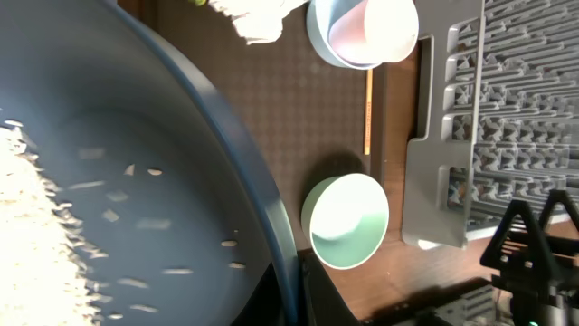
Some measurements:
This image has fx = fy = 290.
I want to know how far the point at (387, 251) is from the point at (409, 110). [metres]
Approximately 0.222m
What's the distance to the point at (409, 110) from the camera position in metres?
Approximately 0.452m
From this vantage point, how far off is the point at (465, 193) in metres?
Approximately 0.383m
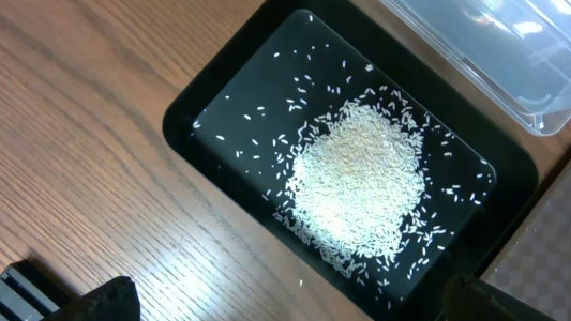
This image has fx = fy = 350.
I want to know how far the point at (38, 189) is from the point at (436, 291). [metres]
Approximately 0.359m
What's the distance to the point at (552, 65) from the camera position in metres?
Approximately 0.263m
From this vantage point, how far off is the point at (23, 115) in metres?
Approximately 0.310m
